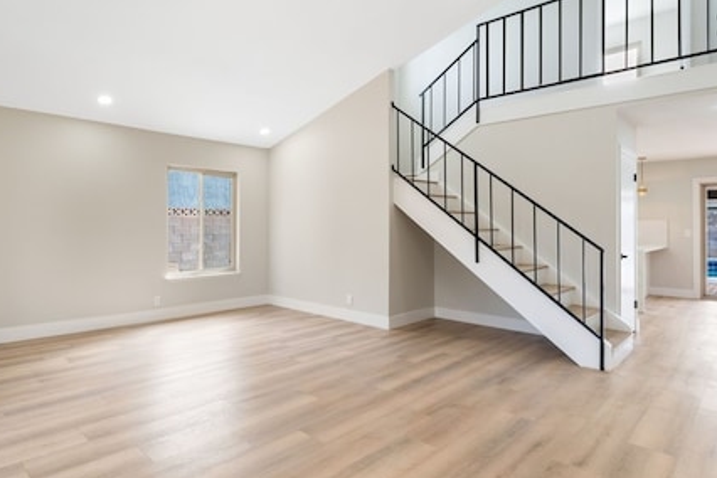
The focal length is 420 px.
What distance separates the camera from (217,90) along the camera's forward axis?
189 inches

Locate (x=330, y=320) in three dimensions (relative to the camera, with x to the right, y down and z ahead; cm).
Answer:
(-44, 111, 583)

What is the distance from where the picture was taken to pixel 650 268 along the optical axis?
29.0ft

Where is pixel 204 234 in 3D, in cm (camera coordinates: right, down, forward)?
(-242, -7, 623)

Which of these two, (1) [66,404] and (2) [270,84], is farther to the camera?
(2) [270,84]

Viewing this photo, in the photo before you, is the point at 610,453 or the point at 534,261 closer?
the point at 610,453

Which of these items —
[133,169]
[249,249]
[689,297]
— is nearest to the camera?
[133,169]

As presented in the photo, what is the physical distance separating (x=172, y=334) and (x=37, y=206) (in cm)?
219

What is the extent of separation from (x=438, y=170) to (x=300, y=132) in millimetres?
2159

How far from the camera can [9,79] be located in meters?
3.77

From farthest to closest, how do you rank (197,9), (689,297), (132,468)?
(689,297), (197,9), (132,468)

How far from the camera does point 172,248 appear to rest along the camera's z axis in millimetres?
5800

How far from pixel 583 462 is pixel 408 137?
16.5 ft

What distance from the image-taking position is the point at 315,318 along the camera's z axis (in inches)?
232

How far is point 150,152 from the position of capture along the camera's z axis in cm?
545

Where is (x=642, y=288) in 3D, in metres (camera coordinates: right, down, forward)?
(4.33, 0.75, 7.34)

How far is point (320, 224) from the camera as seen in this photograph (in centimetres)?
614

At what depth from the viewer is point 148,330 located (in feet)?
16.3

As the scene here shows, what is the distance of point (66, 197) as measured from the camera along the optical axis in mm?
4658

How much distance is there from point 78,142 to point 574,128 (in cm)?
592

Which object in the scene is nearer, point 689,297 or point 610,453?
point 610,453

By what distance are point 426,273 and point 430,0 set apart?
3.42 meters

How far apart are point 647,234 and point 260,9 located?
838 cm
